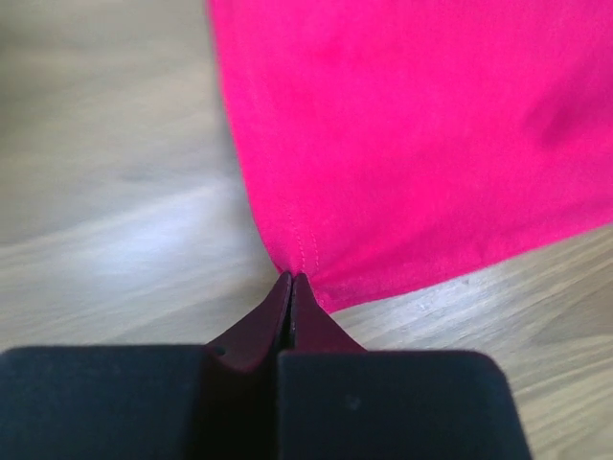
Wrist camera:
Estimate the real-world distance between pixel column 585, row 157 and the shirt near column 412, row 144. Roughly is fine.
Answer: 4 in.
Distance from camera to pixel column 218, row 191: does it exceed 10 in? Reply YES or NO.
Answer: NO.
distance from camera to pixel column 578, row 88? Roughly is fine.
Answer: 7 in.
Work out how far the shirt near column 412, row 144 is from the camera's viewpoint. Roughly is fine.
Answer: 7 in.
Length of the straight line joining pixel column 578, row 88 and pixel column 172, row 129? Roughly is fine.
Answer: 8 in.
